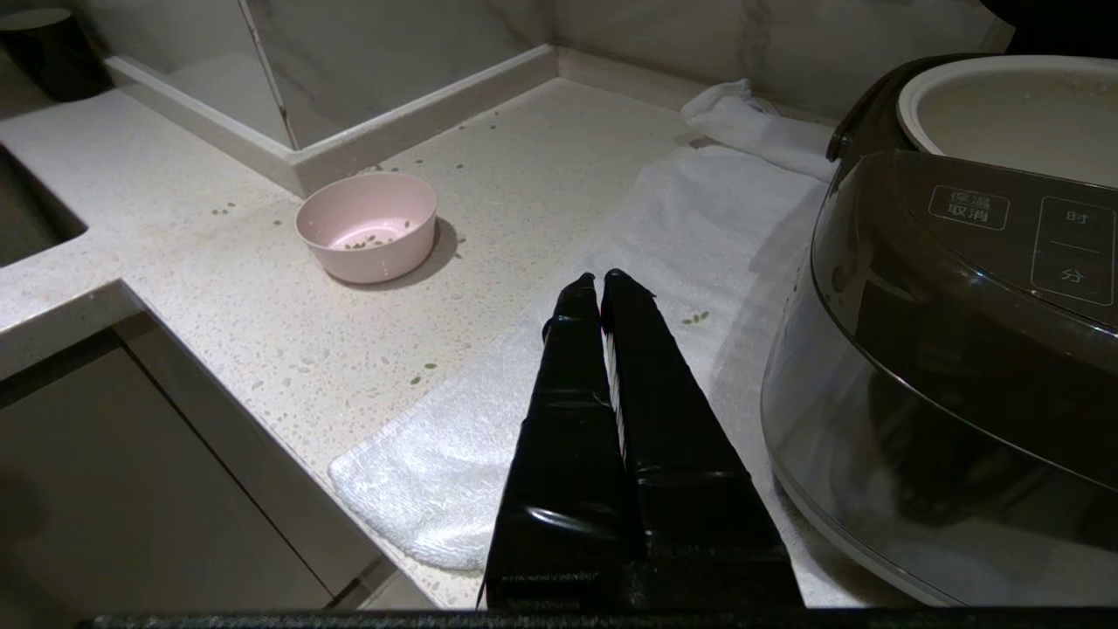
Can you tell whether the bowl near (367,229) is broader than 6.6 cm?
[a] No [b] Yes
b
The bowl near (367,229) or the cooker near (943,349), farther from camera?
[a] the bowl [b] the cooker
a
